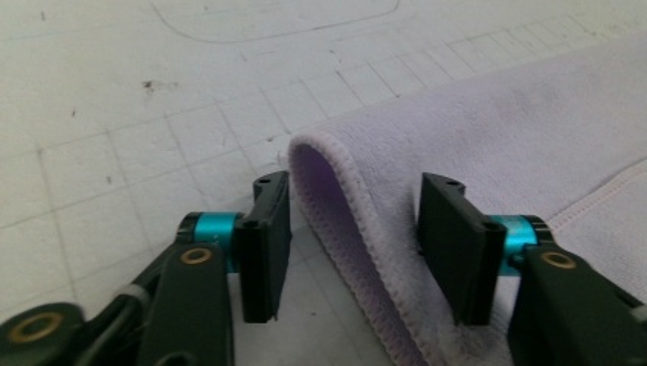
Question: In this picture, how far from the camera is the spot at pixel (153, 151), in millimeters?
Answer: The depth is 114 mm.

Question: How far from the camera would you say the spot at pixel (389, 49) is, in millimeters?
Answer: It's about 178 mm away.

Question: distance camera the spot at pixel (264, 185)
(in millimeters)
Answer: I'd say 86 mm.

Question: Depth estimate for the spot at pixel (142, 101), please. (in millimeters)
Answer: The depth is 125 mm.

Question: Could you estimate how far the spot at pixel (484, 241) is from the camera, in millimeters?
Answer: About 69 mm.

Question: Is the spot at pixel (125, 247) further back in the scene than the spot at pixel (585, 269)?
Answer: yes

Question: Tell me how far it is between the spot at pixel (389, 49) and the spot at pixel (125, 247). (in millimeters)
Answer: Around 154 mm, point to point.

